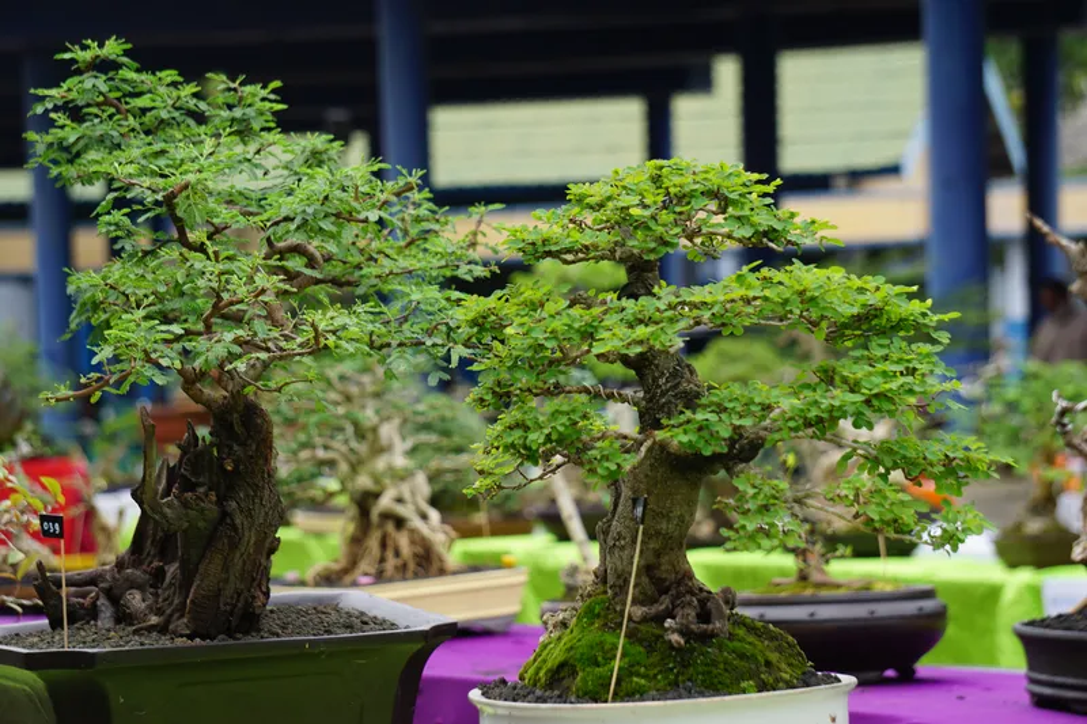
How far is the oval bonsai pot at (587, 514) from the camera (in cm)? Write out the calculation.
Edge pixels: (534, 513), (606, 515)
Real size ≈ 30.0 cm
Apparent size = √((606 − 534)² + (515 − 513)²) = 72 px
Focal length ≈ 1580 px
Depth = focal length × real size / apparent size = 1580 × 30.0 / 72 = 658.3 cm
